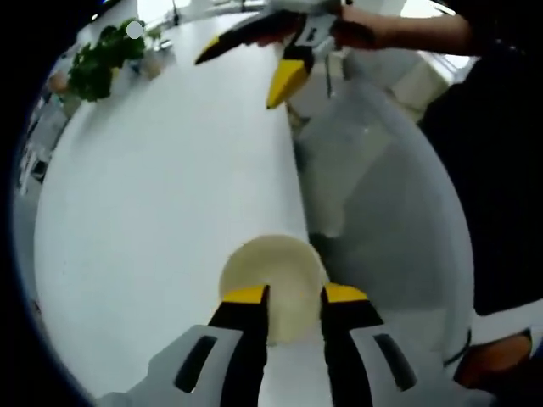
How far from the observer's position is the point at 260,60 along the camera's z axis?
393 millimetres

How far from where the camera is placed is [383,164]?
0.617ft

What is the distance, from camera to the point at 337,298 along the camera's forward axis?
8.8 cm

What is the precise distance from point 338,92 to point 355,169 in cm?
11.5

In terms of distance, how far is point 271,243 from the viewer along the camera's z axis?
0.407ft

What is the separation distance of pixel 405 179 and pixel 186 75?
0.586 metres

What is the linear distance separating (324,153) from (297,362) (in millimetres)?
307

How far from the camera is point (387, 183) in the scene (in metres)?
0.185

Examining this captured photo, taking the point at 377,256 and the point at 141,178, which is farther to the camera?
the point at 141,178

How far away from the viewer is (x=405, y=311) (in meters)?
0.139

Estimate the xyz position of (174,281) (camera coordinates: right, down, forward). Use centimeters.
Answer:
(-16.1, 10.1, 19.9)

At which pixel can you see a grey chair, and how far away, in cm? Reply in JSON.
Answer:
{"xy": [390, 220], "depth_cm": 18.0}

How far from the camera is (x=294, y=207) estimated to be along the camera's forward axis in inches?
9.98

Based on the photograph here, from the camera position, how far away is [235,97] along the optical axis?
32.1 centimetres

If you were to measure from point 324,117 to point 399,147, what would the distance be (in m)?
0.125

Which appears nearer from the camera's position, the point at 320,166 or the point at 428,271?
the point at 428,271

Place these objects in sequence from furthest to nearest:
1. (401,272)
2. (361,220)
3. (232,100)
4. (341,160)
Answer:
1. (232,100)
2. (341,160)
3. (361,220)
4. (401,272)

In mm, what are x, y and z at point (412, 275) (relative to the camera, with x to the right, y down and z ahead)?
(126, 70, 145)
